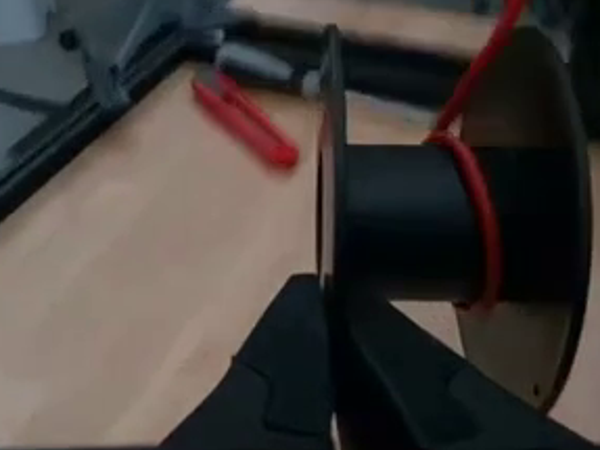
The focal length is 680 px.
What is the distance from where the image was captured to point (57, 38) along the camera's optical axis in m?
2.415

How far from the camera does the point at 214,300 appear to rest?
416 mm

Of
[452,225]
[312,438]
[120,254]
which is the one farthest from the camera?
[120,254]

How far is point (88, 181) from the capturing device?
1.660 feet

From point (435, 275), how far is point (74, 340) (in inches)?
12.58

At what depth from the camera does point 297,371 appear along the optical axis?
0.241 feet

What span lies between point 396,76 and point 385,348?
0.528m

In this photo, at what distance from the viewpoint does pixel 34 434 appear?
34.8cm

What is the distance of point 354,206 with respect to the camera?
0.390 feet

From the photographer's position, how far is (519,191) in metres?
0.120

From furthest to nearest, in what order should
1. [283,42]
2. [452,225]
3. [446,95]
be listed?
[283,42] > [446,95] > [452,225]

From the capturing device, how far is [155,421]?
1.161 feet

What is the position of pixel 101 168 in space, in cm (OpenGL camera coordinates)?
(-15.4, 4.4, -51.7)

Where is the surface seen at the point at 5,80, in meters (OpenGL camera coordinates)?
(-0.984, 0.481, -2.197)

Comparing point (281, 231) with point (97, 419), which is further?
point (281, 231)

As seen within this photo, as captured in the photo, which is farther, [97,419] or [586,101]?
[586,101]

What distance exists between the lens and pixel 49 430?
1.149 feet

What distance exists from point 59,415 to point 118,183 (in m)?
0.198

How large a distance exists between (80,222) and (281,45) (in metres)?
0.273

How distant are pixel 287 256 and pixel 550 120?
333 mm

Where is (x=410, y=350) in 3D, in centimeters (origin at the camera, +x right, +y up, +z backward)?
(1.3, -1.4, -7.9)

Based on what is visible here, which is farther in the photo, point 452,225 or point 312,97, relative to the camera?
point 312,97
